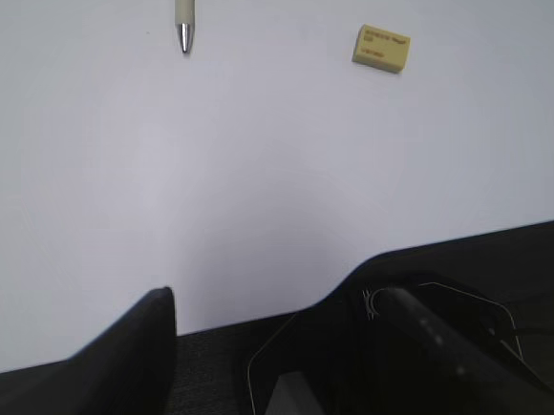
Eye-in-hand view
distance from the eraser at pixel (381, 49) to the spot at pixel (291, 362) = 831 mm
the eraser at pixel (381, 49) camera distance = 298 mm
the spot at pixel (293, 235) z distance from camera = 287 mm
